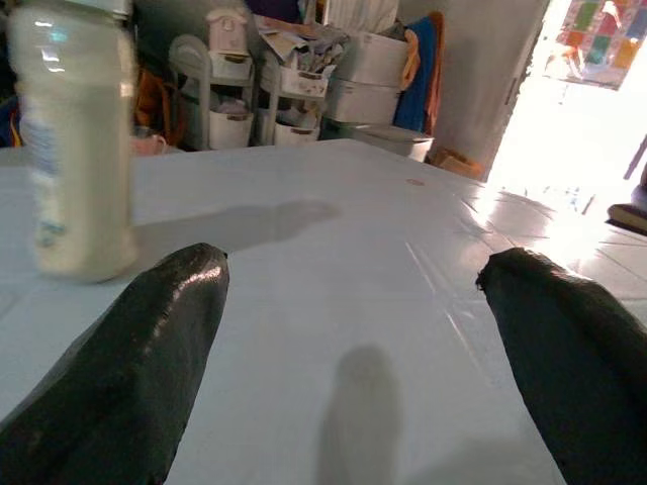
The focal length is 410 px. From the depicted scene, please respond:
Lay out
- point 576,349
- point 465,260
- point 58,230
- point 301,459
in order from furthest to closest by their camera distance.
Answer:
point 465,260, point 58,230, point 301,459, point 576,349

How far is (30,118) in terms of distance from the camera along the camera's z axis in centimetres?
17.1

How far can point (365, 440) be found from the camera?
15.5 cm

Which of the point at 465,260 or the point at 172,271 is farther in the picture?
the point at 465,260

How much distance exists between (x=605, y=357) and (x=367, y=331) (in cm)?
15.7

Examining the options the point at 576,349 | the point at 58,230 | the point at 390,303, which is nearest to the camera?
the point at 576,349

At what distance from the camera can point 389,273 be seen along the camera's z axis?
0.28m

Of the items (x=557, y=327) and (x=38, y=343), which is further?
(x=38, y=343)

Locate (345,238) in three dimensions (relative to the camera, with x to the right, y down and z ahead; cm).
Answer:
(1.7, 0.1, 32.2)

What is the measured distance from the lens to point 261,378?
0.559 feet

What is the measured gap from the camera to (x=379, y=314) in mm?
233

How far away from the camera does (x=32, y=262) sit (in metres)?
0.21

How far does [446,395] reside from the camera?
18.4 centimetres

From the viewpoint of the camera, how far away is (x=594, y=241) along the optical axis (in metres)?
0.47

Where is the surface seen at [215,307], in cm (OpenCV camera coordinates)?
(-2.4, 1.5, 9.0)

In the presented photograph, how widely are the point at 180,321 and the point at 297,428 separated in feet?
0.33

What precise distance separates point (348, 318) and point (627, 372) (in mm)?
168

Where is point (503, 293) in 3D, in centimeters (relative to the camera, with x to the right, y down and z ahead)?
(4.1, 1.3, 9.2)

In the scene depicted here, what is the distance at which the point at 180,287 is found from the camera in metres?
0.07

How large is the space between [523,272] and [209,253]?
6.9cm

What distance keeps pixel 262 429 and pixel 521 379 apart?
9.8 centimetres

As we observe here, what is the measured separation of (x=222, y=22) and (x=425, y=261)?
154.0cm

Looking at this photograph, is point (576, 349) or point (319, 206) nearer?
point (576, 349)
